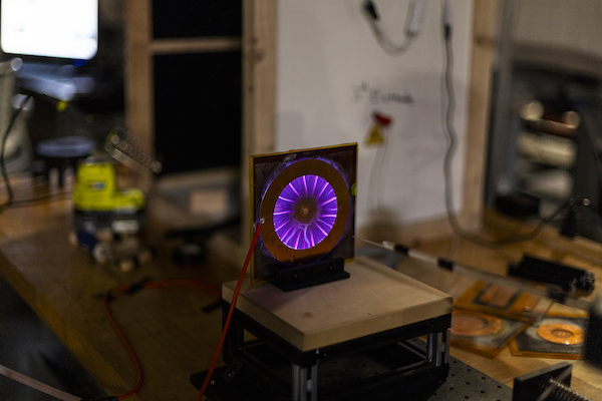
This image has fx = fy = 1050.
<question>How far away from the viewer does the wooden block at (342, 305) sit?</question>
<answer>1.20 meters.</answer>
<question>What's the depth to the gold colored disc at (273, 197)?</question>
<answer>1.21 meters.</answer>
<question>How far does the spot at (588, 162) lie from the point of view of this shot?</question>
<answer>1.85 meters.</answer>
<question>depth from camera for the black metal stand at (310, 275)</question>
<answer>1.25 meters.</answer>
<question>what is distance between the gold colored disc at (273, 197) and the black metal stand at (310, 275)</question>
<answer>0.11 meters.</answer>
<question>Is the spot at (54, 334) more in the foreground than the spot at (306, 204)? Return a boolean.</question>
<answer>False</answer>
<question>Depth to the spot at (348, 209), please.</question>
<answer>1.28 meters.</answer>
